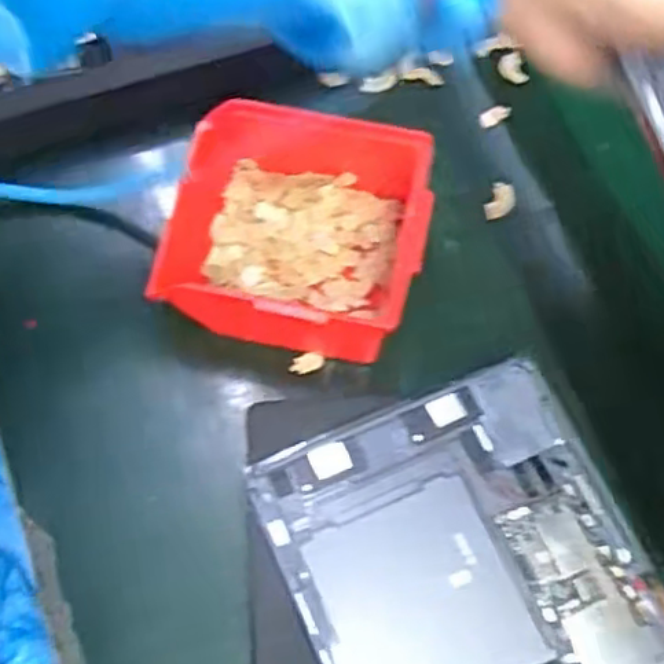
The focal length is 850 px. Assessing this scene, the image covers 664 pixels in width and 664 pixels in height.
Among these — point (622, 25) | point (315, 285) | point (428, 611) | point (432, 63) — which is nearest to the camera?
point (622, 25)

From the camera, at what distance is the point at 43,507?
1.456 ft

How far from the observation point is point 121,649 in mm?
418

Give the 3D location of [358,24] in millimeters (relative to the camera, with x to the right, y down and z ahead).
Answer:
(9, -112, 313)

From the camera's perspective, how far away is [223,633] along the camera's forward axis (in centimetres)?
42.3

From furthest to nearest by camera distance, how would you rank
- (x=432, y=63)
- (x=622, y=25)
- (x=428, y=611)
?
(x=432, y=63) → (x=428, y=611) → (x=622, y=25)

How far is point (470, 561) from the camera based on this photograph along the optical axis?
1.395ft

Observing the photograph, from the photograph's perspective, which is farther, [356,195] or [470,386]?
[356,195]

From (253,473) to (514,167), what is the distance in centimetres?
26.0

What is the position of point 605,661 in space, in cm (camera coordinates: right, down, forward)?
(13.1, 15.8, 40.8)

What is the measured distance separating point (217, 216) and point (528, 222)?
0.190 metres

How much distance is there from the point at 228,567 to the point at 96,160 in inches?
11.37

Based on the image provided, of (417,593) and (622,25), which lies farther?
(417,593)

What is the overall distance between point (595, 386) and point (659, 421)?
0.038 m

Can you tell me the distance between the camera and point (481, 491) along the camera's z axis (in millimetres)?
438

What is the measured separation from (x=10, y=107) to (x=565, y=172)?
34.3 centimetres

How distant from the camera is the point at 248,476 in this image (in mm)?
434

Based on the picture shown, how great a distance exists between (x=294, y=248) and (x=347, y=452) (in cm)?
13.3

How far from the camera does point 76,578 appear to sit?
430 mm

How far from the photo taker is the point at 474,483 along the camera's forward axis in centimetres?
44.0

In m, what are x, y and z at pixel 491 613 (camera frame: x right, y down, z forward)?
(0.078, 0.138, 0.414)

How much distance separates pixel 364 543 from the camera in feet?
1.396

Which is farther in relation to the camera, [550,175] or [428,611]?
[550,175]
